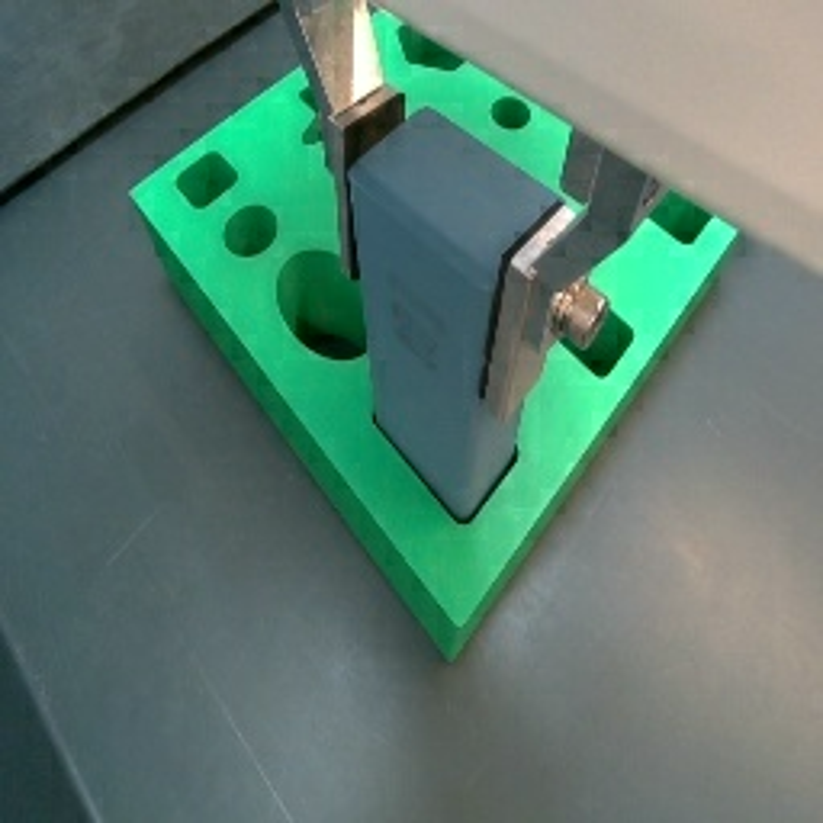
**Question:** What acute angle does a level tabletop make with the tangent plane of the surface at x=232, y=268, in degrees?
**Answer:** 2

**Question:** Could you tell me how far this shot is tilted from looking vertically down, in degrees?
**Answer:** 31

